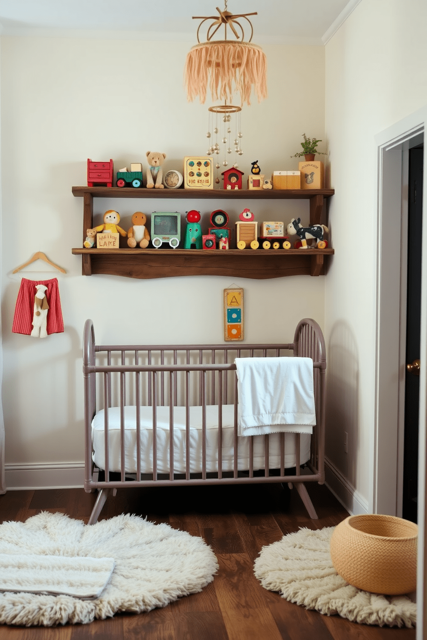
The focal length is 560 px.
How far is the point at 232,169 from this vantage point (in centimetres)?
300

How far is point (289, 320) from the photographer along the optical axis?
10.5 feet

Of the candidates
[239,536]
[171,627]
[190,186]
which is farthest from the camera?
[190,186]

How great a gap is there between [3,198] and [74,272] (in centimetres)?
54

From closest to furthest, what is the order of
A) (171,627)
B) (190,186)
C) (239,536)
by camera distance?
(171,627) < (239,536) < (190,186)

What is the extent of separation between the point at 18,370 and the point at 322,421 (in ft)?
5.41

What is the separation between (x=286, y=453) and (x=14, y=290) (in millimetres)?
1668

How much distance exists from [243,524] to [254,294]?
1.25m

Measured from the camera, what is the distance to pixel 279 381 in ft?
8.32

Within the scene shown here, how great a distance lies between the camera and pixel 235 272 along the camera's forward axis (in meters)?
3.13

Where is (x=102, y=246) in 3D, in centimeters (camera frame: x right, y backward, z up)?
(-58, -293, 38)

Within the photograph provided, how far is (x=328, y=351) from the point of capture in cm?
317

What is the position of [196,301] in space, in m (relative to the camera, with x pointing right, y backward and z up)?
(-0.09, -3.15, 0.11)

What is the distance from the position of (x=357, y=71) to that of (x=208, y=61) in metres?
0.94

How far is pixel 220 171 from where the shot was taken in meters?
3.11

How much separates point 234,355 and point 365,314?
2.87 ft

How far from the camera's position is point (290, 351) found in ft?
10.4

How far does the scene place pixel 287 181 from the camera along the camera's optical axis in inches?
118

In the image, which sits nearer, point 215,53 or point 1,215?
point 215,53

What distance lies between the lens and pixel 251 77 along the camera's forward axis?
2.06m

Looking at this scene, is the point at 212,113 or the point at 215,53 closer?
the point at 215,53

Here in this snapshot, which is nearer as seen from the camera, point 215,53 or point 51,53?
point 215,53

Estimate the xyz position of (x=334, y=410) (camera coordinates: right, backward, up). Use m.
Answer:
(0.65, -3.04, -0.49)
